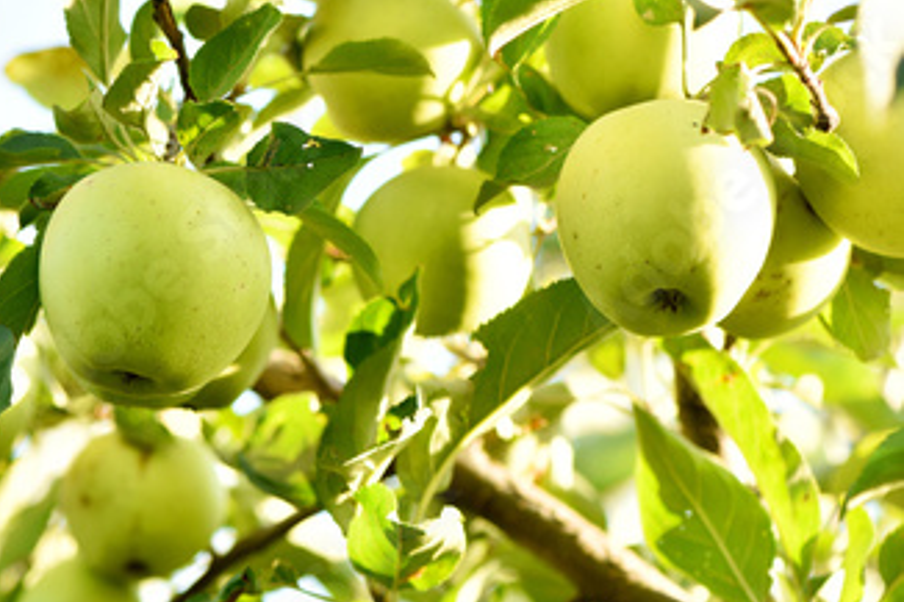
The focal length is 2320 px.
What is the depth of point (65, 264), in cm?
71.7
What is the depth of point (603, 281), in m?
0.708
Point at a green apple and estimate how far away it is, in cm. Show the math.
Location: (153, 281)
Edge pixels: (131, 403), (170, 165)
Apparent size = sqrt((170 - 131)^2 + (403 - 165)^2) = 241 px
Physical size ≈ 7.5 cm
Depth = focal length * physical size / apparent size = 2320 * 7.5 / 241 = 72.2 cm
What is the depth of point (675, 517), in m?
0.876
